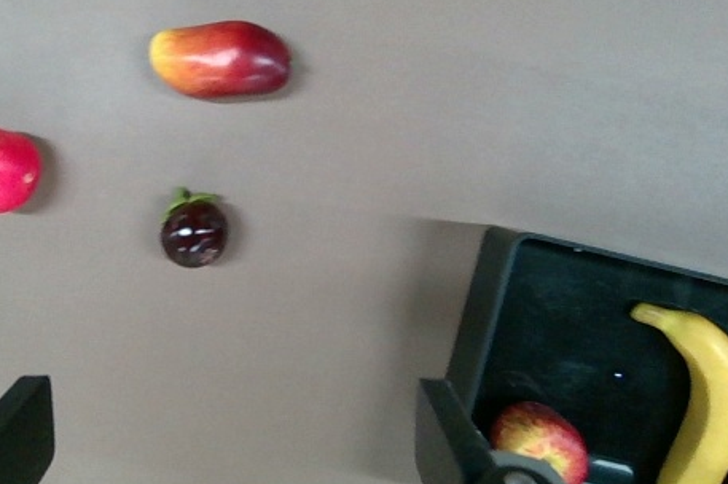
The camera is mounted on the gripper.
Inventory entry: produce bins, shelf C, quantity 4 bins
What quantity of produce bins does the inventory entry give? 4 bins
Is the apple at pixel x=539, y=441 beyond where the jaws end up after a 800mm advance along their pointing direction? No.
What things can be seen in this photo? There is a dark bin holding a banana and a red and yellow fruit, with a mango-like fruit, a small dark round item with a green top and a partly visible pinkish-red item outside it, plus dark gripper fingers.
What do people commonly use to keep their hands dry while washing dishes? Rubber gloves
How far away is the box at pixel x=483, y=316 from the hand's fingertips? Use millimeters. Estimated at 372mm.
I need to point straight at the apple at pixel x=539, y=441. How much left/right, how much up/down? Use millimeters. Approximately 230mm right and 186mm down.
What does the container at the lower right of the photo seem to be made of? Probably plastic
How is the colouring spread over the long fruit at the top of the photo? It blends from yellow at its left end to deep red at its right end.
